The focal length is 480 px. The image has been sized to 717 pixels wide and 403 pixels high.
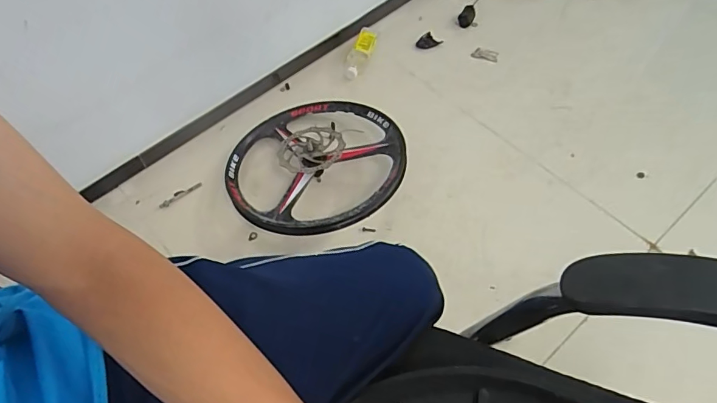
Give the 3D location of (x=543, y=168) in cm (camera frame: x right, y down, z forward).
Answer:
(43.3, -7.7, 120.2)

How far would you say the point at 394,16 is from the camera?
1506 mm

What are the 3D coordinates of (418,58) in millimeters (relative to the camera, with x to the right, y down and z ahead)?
(166, -414, 1424)

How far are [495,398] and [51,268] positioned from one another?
1.204ft

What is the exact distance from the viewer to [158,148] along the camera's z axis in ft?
3.70

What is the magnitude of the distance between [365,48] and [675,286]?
1121mm

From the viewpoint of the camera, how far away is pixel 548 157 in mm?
1216

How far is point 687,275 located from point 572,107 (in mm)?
1072

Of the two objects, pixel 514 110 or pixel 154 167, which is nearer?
pixel 154 167

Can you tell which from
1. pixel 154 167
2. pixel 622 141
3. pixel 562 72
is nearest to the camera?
pixel 154 167

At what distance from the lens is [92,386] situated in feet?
1.23

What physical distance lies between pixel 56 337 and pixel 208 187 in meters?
0.79

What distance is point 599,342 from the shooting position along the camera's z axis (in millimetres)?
1013

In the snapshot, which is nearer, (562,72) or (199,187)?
(199,187)

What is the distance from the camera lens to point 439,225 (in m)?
1.10

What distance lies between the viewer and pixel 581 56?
139.8cm

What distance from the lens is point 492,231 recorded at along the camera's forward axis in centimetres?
108.6

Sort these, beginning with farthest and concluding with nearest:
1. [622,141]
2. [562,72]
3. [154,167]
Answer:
[562,72] > [622,141] > [154,167]

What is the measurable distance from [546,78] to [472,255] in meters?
0.61

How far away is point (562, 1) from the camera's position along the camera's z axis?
1.55m

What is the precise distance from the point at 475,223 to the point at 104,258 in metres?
0.92

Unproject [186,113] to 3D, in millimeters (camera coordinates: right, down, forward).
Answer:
(-431, -219, 1156)

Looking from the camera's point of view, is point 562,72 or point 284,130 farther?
point 562,72
